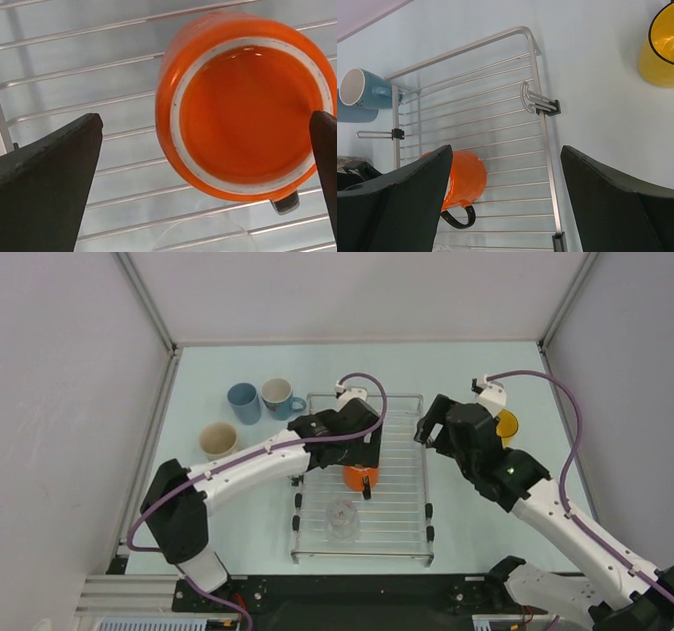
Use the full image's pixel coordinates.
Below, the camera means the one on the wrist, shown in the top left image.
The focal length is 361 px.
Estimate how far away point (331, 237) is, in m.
0.321
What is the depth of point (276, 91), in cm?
15.5
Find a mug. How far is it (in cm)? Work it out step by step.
Location: (242, 104)
Endpoints: (226, 200), (267, 20)
Size in the image = √((267 - 226)² + (200 - 20)²) = 185 px
Real size ≈ 8.1 cm
Depth = focal length · real size / size in the image = 361 · 8.1 / 185 = 15.8 cm
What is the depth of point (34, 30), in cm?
26.3
